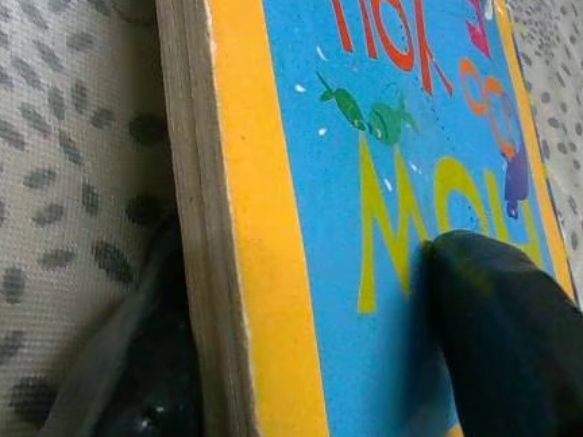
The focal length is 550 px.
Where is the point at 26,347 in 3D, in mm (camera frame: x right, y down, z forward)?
(-37, 18, 78)

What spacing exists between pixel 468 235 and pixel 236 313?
54mm

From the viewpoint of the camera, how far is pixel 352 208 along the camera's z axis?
0.290 ft

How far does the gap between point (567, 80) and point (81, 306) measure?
242mm

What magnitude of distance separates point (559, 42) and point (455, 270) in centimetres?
21.5

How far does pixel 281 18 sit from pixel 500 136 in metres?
0.095

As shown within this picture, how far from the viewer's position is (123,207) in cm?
9.2

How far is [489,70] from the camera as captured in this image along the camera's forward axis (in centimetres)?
16.7

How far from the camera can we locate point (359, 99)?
0.100m

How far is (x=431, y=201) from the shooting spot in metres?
0.112

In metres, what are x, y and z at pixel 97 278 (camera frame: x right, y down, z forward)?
(-0.030, 0.009, 0.086)

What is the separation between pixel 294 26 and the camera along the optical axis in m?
0.090

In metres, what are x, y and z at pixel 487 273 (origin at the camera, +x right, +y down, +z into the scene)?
(0.030, 0.008, 0.082)

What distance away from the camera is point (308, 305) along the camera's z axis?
7.4 cm

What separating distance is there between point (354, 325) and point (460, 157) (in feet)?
0.221

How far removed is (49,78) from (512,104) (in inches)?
5.77

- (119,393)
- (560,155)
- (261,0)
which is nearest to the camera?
(119,393)

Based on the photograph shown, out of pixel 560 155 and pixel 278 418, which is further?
pixel 560 155

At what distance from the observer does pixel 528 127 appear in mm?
191

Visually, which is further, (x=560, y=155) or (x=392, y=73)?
(x=560, y=155)

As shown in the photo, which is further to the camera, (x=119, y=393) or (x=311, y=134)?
(x=311, y=134)

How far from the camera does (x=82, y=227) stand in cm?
8.7

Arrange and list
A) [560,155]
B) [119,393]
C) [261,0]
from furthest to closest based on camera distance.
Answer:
[560,155]
[261,0]
[119,393]
